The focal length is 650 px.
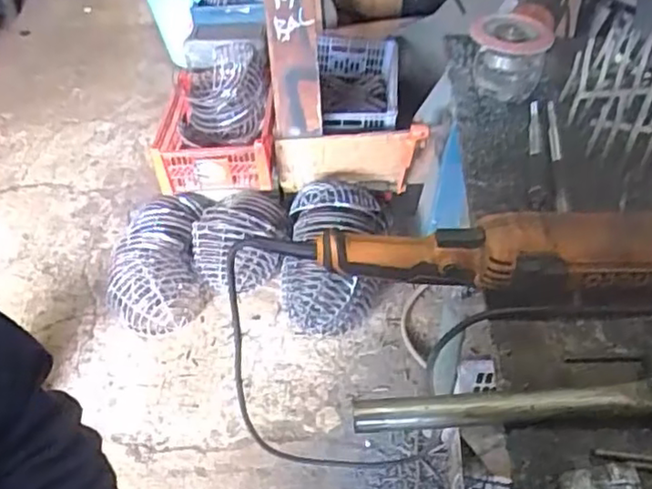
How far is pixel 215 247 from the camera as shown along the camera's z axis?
1727 millimetres

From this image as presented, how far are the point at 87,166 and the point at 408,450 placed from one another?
4.852 ft

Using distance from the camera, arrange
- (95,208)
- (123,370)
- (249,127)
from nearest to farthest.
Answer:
(123,370), (249,127), (95,208)

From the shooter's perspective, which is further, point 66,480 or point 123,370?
point 123,370

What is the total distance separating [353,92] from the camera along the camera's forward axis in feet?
7.36

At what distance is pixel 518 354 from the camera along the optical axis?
19.77 inches

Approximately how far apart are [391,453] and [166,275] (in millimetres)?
737

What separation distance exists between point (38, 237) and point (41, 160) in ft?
1.47

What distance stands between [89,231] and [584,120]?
5.178ft

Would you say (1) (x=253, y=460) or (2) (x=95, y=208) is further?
(2) (x=95, y=208)

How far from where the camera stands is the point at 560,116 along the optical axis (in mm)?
704

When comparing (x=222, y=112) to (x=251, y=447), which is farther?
(x=222, y=112)

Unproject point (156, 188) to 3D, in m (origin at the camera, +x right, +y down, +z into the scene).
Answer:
(-0.550, -0.180, 2.114)

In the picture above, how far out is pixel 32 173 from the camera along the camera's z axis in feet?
7.03

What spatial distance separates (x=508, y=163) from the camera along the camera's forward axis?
2.155 feet

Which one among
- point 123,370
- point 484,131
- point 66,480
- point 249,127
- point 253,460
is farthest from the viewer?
point 249,127

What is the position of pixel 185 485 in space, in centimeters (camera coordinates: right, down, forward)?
(-29.9, 51.2, 137.1)

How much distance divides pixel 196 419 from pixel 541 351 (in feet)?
3.76

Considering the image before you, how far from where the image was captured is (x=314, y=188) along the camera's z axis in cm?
176.7

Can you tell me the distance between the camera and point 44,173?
2155mm

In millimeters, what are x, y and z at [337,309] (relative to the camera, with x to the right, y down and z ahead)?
(28, 158, 1584)

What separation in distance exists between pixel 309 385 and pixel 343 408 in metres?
0.11

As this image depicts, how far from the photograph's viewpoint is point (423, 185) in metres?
1.85
